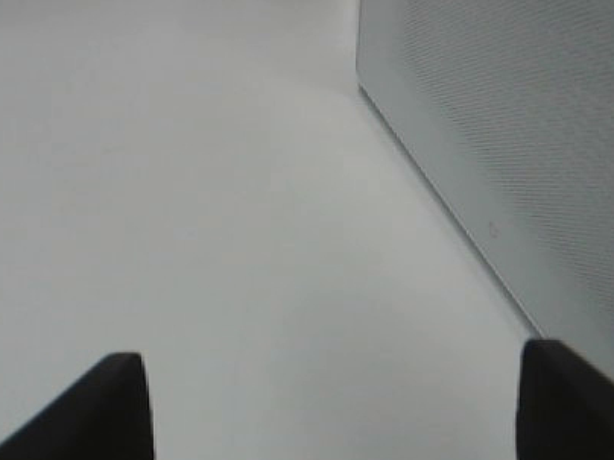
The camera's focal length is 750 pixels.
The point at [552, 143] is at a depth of 14in.
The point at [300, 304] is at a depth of 17in.
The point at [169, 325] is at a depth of 17in.
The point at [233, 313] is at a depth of 17in.
